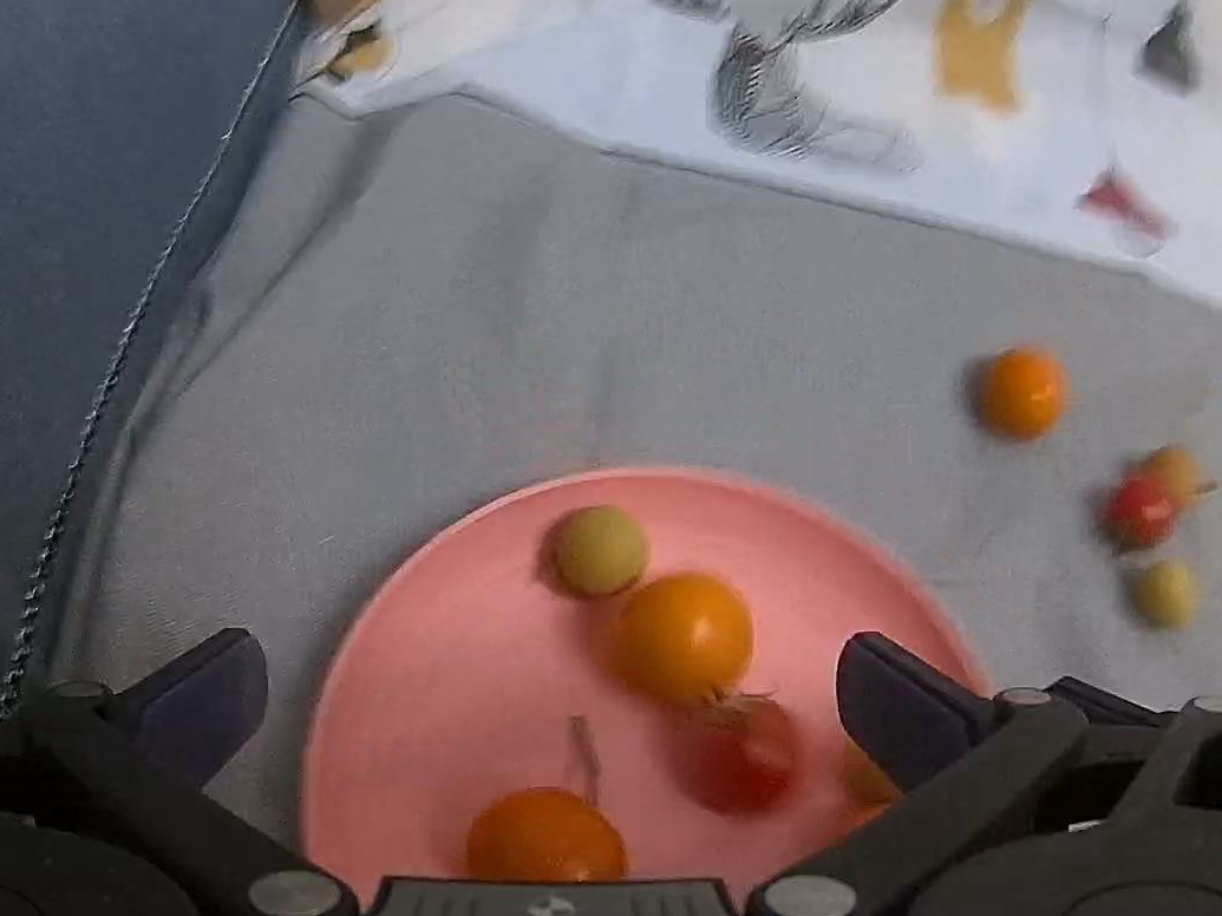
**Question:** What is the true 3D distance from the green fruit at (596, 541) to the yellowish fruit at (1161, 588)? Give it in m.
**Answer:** 0.227 metres

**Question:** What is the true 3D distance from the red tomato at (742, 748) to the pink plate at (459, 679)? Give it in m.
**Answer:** 0.080 metres

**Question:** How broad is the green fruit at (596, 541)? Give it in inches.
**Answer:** 1.1 inches

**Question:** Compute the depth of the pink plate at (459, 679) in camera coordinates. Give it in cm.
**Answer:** 23.6 centimetres

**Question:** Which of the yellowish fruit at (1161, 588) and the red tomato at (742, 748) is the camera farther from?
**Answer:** The yellowish fruit

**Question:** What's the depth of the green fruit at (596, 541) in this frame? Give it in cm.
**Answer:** 25.5 centimetres

